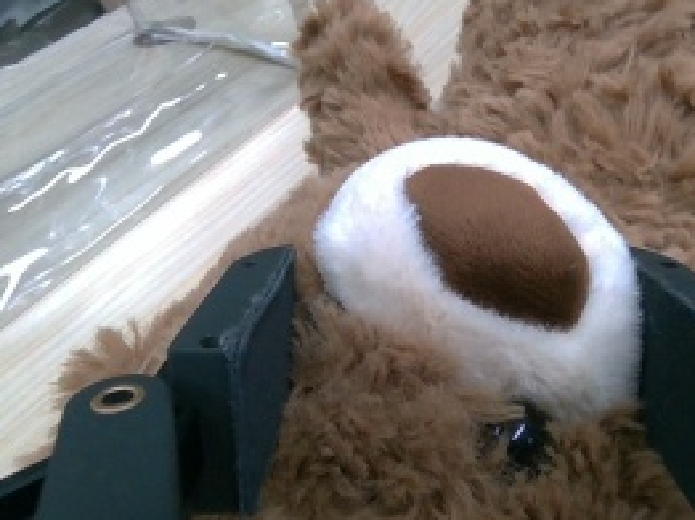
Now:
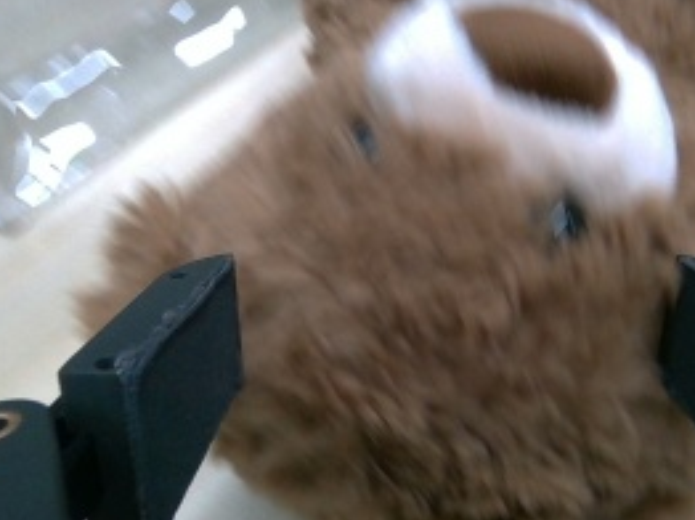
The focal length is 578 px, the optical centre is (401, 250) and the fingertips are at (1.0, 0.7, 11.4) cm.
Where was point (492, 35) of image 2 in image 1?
[444, 216]
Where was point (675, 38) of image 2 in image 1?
[679, 164]
